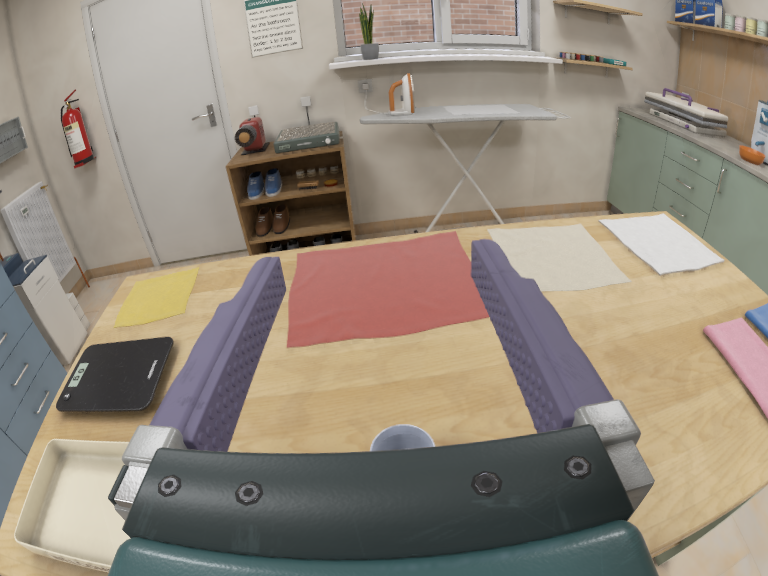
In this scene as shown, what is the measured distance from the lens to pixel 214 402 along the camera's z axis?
0.09m

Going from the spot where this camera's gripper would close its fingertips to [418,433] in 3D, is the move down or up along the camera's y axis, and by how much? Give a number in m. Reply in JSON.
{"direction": "down", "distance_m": 0.156}

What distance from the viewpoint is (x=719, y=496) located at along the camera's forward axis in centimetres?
32.0

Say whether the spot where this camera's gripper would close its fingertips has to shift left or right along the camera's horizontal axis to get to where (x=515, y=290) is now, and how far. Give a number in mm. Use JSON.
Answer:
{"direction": "right", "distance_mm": 45}

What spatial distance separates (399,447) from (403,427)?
4.6cm

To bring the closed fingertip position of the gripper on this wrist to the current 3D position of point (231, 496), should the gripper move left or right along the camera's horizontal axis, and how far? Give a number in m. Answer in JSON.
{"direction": "left", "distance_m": 0.021}

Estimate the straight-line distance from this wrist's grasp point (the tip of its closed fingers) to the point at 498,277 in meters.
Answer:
0.06

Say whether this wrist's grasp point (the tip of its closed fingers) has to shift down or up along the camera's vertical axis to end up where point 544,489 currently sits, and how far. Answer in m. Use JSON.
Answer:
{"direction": "down", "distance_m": 0.040}

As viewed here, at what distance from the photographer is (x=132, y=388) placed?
1.762 feet

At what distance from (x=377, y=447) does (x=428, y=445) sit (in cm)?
5.3

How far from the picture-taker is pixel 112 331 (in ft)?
2.26

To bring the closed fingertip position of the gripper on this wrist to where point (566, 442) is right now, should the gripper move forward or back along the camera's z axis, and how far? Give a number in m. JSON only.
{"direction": "back", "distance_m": 0.110}

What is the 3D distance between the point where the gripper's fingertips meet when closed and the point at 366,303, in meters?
0.54

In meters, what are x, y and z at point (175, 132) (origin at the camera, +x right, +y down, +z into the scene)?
(-1.355, -1.010, 2.196)

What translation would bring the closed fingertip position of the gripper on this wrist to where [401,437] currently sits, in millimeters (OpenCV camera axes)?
(22, 167, 230)

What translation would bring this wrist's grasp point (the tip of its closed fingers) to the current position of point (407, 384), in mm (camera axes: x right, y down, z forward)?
(36, 145, 378)

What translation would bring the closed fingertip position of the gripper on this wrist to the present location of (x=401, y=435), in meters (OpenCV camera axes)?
(0.022, 0.164, 0.228)

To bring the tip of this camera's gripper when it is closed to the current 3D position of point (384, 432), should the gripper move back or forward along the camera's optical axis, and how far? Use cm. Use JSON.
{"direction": "forward", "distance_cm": 20.8}

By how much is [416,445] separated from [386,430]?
5.1 centimetres

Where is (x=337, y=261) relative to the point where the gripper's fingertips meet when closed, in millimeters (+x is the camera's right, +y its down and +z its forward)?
(-94, -46, 659)
